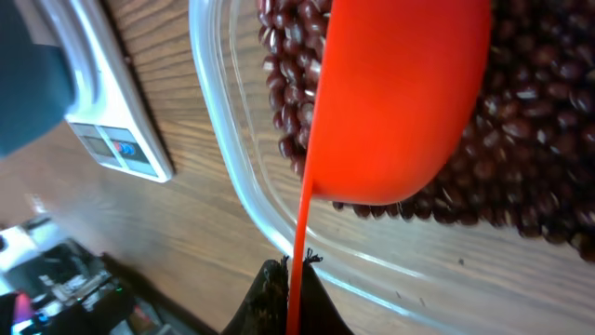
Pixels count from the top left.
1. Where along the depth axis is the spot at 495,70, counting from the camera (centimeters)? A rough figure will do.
9
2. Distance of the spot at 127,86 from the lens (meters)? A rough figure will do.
0.25
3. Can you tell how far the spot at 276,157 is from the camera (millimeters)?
206
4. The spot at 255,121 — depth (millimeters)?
202
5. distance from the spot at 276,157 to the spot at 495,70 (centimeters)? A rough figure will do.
14
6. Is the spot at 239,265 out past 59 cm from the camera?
No.
